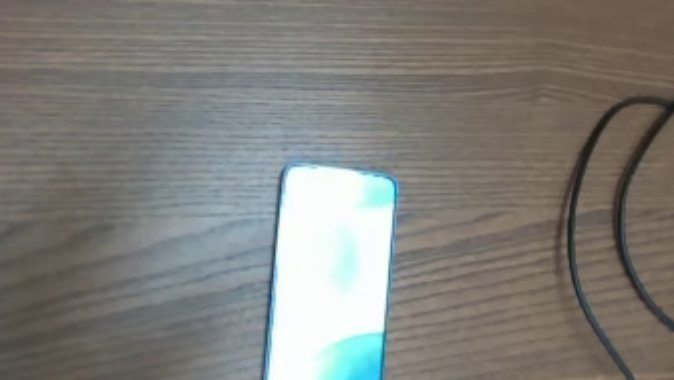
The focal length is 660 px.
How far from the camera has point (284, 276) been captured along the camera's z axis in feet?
1.324

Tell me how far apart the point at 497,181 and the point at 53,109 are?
29.2cm

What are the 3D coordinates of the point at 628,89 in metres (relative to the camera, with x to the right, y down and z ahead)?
(0.221, -0.076, 0.498)

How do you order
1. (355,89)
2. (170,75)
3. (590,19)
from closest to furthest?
(170,75) < (355,89) < (590,19)

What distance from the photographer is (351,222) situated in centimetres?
41.8

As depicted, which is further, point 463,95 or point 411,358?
point 463,95

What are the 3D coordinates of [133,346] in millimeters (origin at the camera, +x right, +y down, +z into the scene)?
(-120, 93, 382)

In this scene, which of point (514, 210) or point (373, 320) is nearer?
point (373, 320)

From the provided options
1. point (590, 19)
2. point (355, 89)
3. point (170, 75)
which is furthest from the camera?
point (590, 19)

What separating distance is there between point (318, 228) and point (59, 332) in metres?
0.164

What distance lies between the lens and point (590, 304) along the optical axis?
0.469 meters

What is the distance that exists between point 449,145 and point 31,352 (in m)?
0.293

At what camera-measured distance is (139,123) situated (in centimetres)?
39.8

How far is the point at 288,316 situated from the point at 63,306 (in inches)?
5.18

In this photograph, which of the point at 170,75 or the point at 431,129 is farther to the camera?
the point at 431,129

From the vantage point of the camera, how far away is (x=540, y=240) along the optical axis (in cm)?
46.3

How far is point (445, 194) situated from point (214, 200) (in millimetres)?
156

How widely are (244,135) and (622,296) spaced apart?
0.298 metres

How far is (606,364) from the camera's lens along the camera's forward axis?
46.7 centimetres

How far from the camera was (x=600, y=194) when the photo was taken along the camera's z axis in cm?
48.1

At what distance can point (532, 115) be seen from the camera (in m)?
0.473

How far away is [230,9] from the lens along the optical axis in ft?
1.384

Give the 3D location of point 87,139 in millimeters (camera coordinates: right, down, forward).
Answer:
(-148, -30, 389)
